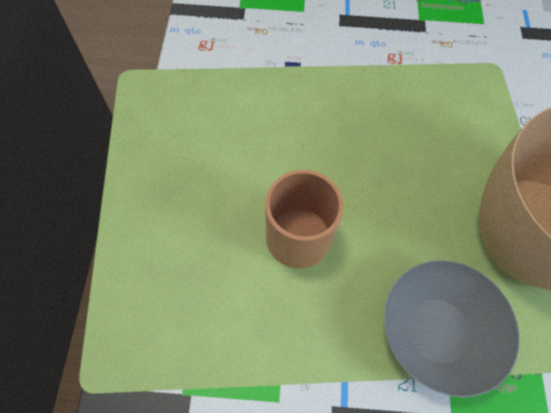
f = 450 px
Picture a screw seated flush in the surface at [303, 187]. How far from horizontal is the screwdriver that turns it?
Approximately 0 deg.
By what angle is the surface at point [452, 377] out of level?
Approximately 44 deg.
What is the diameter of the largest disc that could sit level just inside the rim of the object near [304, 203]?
Approximately 6.2 cm.
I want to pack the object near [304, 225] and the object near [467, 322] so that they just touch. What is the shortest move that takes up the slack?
Approximately 7.0 cm.
